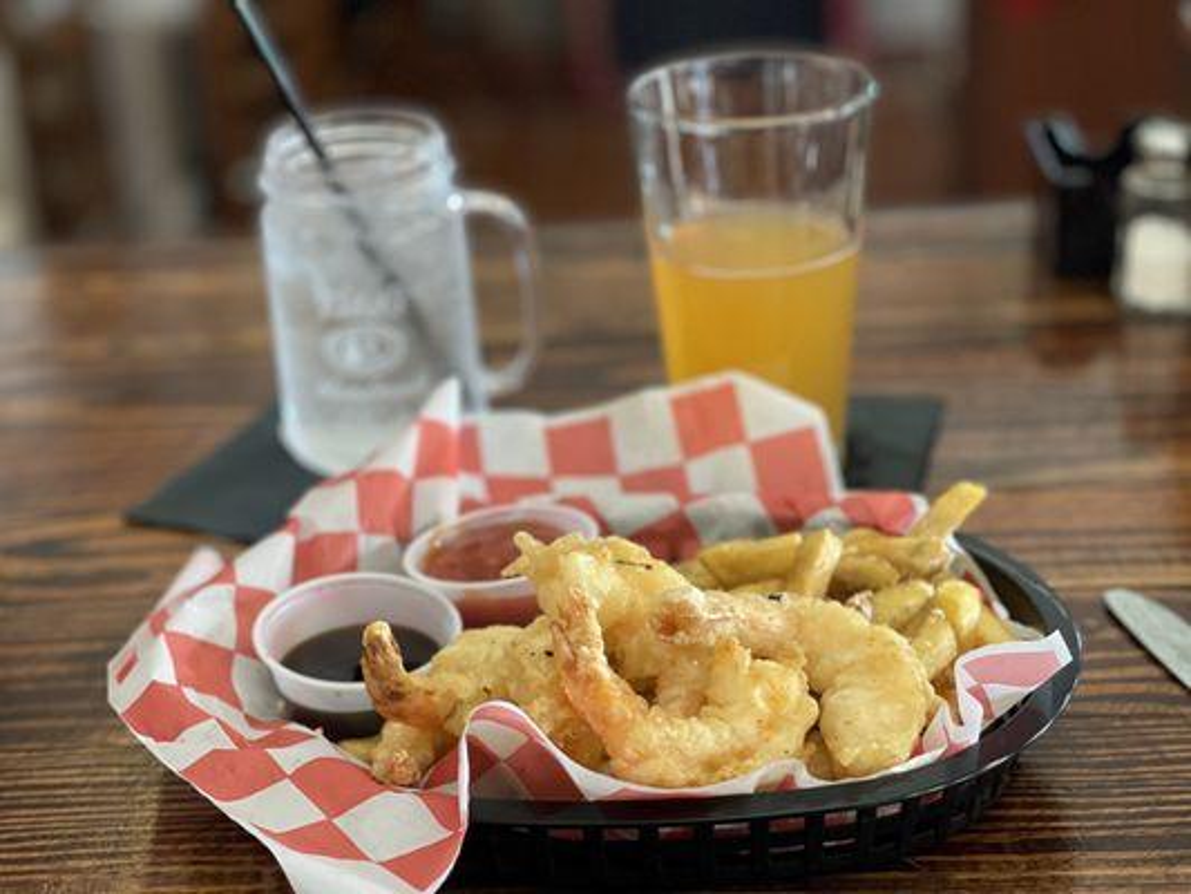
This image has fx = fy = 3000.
Which is closer to where the photo was taken from, the glass mason jar mug @ x=376, y=282 or the black plastic basket @ x=776, y=814?
A. the black plastic basket
B. the glass mason jar mug
A.
Range to the fried shrimp @ x=834, y=667?
A. 78.8 centimeters
B. 142.5 centimeters
C. 43.5 centimeters
A.
Please report the distance between the lens and the small sauce cup @ x=334, y=615.
A. 87.5 centimeters
B. 139.3 centimeters
A.
The spot at pixel x=528, y=662: less than 100 centimeters from camera?
A. Yes
B. No
A.
I want to know how far the spot at pixel x=483, y=260 is from the camera.
A. 200.2 centimeters
B. 126.9 centimeters
C. 80.4 centimeters
B.
